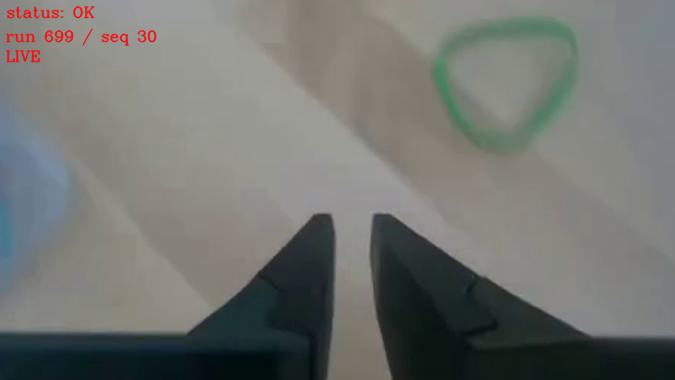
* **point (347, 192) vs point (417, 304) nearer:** Point (417, 304).
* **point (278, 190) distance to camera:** 0.21 meters.
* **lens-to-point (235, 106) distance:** 0.21 meters.
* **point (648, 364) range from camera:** 0.04 meters.
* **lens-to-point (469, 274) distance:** 0.08 meters.
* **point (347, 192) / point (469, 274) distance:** 0.13 meters.
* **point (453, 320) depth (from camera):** 0.07 meters.
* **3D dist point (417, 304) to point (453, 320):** 0.01 meters.
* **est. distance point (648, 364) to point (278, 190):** 0.18 meters.
